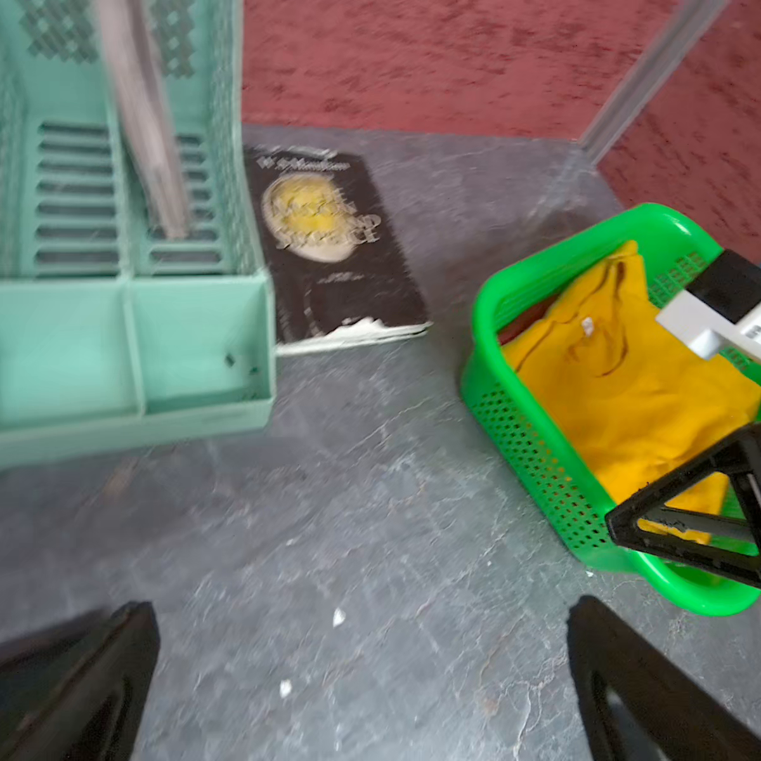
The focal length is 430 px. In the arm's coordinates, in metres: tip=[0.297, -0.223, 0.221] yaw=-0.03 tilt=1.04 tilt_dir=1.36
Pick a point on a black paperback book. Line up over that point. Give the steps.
Black paperback book: at (349, 299)
Going straight down, the gripper lands at: (262, 640)
Gap right in the image ≈ 0.046 m
Gap up in the image ≈ 0.250 m
Image right, in the arm's axes = (cos(yaw), sin(yaw)) = (cos(-0.03), sin(-0.03)) = (1.000, -0.030)
Image up, in the arm's axes = (-sin(yaw), cos(yaw)) = (0.030, 1.000)
Move = gap right · image right + gap up · image up = 0.046 · (1.000, -0.030) + 0.250 · (0.030, 1.000) = (0.053, 0.249) m
New position = tip + move = (0.297, -0.223) + (0.053, 0.249) = (0.350, 0.026) m
Distance to move = √(0.053² + 0.249²) = 0.255 m
Lined up to begin with (within 0.02 m)? 0.255 ≥ 0.02, so no
